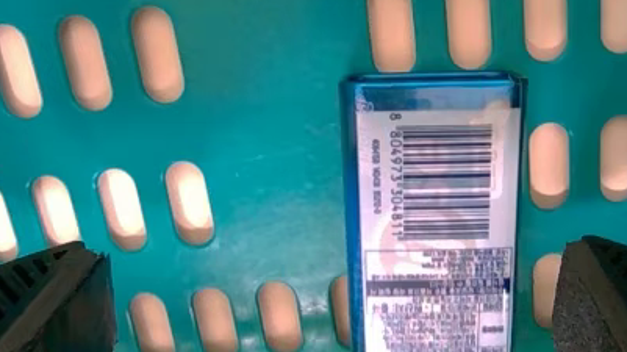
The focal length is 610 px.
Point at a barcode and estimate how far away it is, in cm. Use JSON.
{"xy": [446, 158], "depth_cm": 14.0}
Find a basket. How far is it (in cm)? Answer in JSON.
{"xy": [122, 25], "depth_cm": 14.3}
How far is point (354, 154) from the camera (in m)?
0.141
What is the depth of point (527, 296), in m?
0.166
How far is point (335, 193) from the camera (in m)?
0.156
